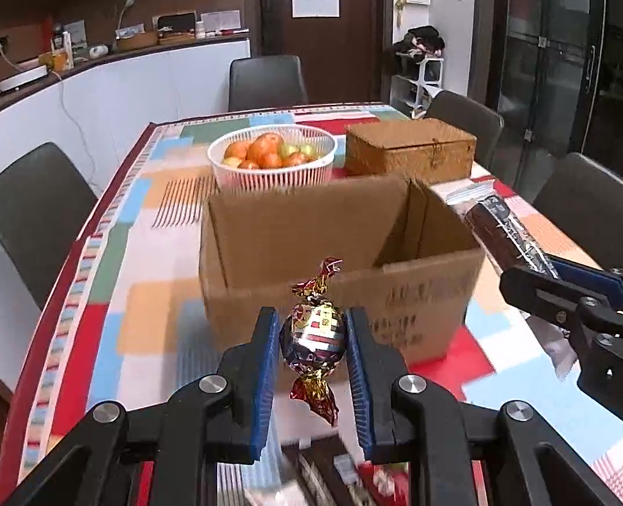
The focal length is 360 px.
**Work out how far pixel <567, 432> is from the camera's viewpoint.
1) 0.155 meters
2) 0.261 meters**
2) 0.261 meters

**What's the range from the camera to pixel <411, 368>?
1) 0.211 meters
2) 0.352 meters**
2) 0.352 meters

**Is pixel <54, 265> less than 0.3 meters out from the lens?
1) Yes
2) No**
2) No

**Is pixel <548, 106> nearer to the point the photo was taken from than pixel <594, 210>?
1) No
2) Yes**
1) No

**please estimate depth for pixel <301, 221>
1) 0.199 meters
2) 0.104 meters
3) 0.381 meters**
3) 0.381 meters

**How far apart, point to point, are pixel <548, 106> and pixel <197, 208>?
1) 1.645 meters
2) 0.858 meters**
1) 1.645 meters

